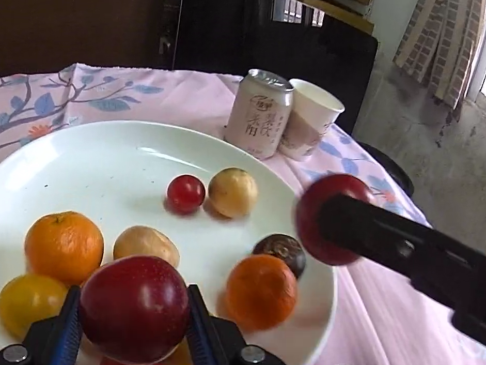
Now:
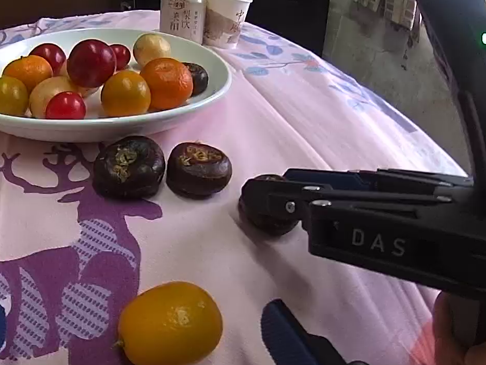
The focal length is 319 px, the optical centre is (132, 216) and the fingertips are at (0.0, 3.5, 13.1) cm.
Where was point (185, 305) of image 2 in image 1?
out of view
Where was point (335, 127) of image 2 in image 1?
[409, 318]
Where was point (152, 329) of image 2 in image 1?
out of view
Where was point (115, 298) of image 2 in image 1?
out of view
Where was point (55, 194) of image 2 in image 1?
out of view
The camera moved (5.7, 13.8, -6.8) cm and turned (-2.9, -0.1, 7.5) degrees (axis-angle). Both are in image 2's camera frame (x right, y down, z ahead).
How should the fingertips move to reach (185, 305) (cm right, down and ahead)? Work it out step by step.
In image 1: out of view, so can't triangulate
Estimated depth ≈ 11.4 cm
Right of the camera = (x - centre x) · depth / focal length = (185 - 132) · 11.4 / 319 = 1.9 cm
Down from the camera = (y - centre y) · depth / focal length = (305 - 216) · 11.4 / 319 = 3.2 cm
Offset = (right, down, depth) - fingertips = (1.9, 3.2, 11.4) - (0.0, 3.5, 13.1) = (1.9, -0.3, -1.7) cm
Would the fingertips close on that exact spot? yes
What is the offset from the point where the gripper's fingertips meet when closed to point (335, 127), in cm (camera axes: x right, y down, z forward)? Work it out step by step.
In image 1: (409, 318)
Lens distortion: too large to triangulate
Estimated depth ≈ 26.0 cm
Right of the camera ≈ 20.1 cm
Down from the camera ≈ -8.7 cm
Offset = (right, down, depth) - fingertips = (20.1, -8.7, 26.0) - (0.0, 3.5, 13.1) = (20.1, -12.2, 12.9) cm
Would the fingertips close on that exact spot? no
